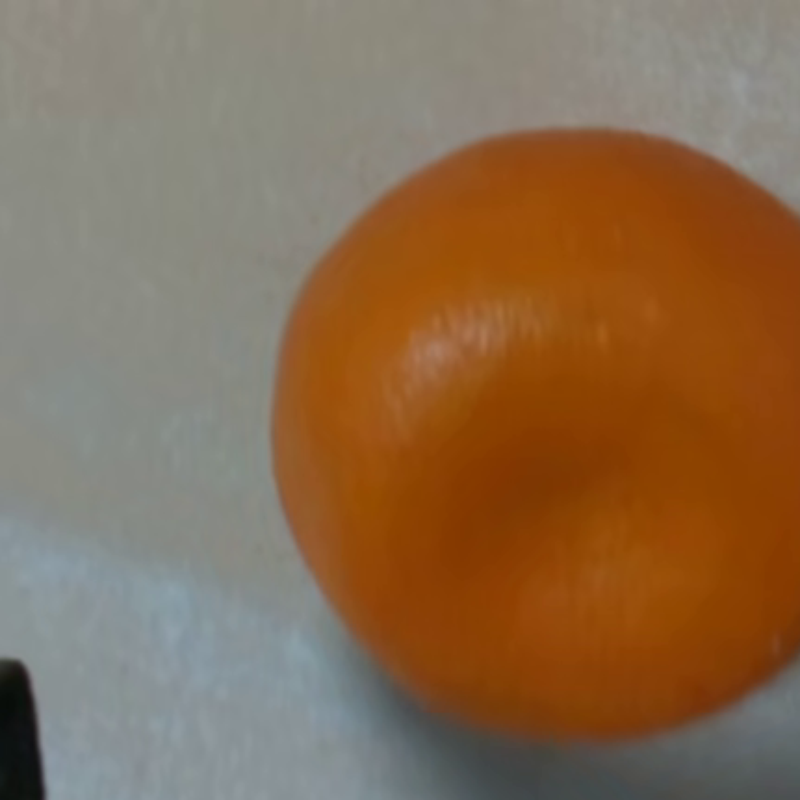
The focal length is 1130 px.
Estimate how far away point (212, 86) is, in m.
0.170
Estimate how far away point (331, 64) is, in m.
0.169
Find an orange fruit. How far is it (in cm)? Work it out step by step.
Pixel: (622, 567)
Opposite edges: (579, 132), (579, 737)
Apparent span = 737 - 132 = 605 px
True span ≈ 7.0 cm
Distance = focal length · true span / apparent span = 1130 · 7.0 / 605 = 13.1 cm
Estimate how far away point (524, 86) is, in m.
0.168
